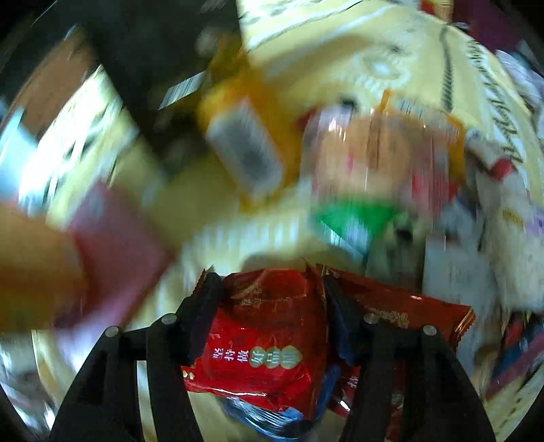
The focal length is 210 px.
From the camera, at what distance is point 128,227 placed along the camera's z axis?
0.131 m

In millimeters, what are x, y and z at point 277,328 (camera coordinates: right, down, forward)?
(3, 44, 82)

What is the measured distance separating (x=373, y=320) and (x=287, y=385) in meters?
0.045

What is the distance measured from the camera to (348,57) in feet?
0.576

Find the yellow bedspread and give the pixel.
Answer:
(391,51)

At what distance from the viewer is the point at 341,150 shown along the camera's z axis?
0.318 ft

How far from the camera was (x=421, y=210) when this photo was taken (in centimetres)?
8.1

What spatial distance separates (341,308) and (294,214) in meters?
0.068

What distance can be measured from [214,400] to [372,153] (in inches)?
6.90

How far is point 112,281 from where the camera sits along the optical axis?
0.119 meters

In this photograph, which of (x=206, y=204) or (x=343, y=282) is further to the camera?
(x=206, y=204)

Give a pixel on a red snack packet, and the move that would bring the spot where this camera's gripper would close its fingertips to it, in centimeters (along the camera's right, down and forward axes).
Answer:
[269, 340], offset (-0.2, 1.2, -5.0)

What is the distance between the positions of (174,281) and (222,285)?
4.8 centimetres

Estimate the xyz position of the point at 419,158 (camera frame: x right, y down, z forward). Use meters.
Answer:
(0.077, -0.035, 0.084)

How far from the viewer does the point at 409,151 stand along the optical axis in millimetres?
86

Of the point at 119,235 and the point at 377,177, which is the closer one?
the point at 377,177

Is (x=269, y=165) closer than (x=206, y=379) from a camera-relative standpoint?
No

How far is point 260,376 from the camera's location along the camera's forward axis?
0.073 meters

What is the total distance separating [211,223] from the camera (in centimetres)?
13.5
